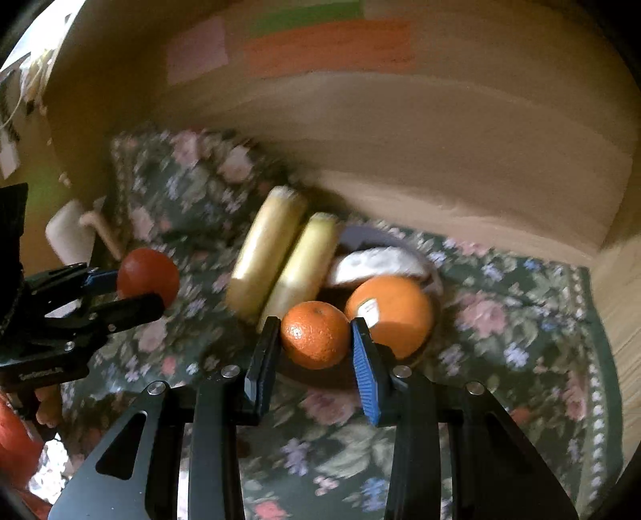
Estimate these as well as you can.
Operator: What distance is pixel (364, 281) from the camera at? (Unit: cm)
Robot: 19.2
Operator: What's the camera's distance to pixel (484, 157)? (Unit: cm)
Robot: 19.9
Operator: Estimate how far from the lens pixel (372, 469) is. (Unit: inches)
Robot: 4.8
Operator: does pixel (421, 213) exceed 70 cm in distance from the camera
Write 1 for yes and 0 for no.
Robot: 0
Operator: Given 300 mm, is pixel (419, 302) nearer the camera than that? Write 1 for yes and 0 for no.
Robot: 1
